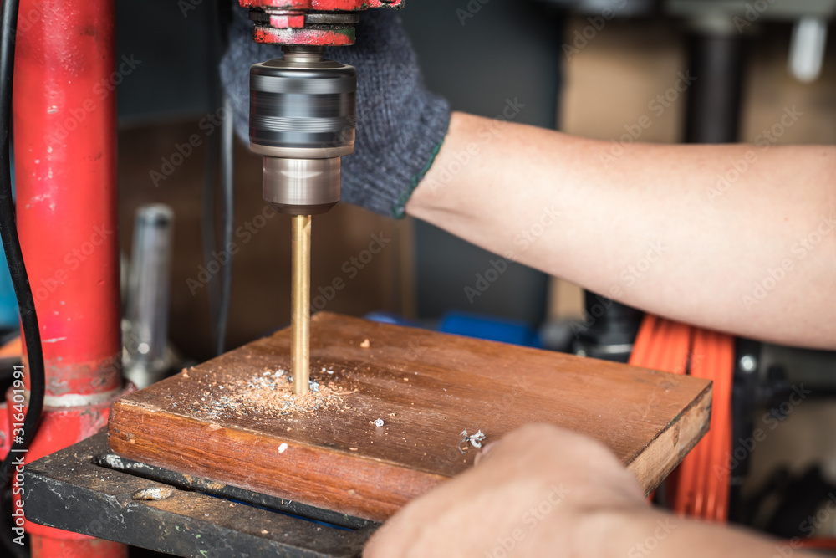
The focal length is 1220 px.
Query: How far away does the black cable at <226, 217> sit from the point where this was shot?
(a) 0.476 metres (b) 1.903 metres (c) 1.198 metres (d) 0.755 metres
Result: (d) 0.755 metres
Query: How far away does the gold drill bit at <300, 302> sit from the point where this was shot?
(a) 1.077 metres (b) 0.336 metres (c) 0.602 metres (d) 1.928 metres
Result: (c) 0.602 metres
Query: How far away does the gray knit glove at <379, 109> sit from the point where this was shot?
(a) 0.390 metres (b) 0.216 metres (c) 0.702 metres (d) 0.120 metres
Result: (c) 0.702 metres
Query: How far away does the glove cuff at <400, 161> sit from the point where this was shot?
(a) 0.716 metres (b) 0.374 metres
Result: (a) 0.716 metres
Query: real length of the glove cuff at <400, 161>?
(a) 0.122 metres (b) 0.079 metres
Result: (b) 0.079 metres
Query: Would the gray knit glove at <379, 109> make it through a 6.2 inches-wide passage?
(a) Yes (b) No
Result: (a) Yes
